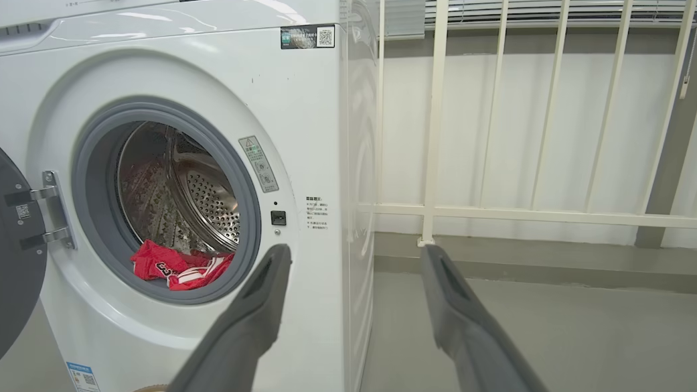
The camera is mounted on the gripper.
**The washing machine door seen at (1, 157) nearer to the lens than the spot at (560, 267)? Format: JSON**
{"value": true}

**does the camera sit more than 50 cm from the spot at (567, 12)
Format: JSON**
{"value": true}

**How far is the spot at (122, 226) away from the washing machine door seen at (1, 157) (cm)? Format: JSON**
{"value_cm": 20.4}

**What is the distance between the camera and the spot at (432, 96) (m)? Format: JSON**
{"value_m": 1.291}

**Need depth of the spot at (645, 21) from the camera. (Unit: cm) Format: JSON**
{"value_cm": 111.7}

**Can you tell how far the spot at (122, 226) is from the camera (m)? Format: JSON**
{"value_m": 0.610}

